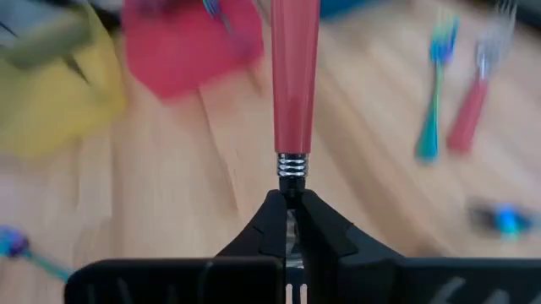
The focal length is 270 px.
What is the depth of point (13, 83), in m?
0.479
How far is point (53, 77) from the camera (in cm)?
50.4
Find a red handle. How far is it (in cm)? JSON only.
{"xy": [296, 77], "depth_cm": 9.3}
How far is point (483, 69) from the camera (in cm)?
30.0
